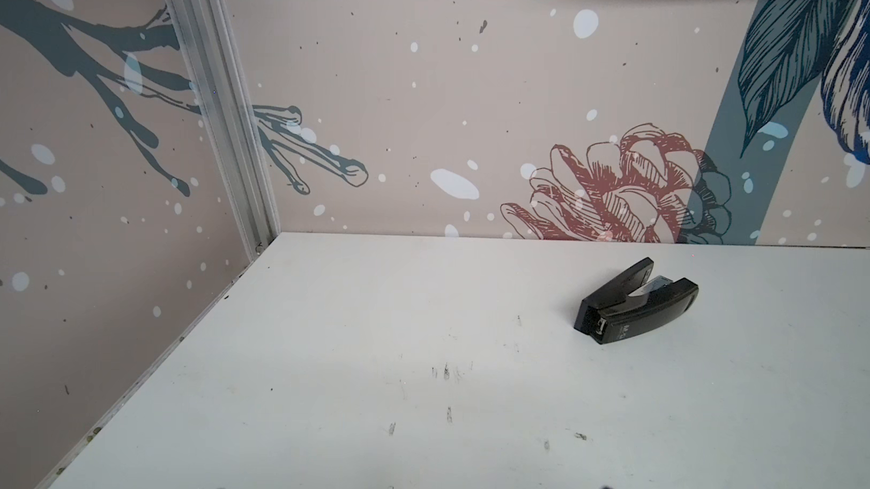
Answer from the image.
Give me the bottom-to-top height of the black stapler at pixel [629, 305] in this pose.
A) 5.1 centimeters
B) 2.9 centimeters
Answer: B)
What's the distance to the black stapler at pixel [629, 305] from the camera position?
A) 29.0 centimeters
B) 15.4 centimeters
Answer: A)
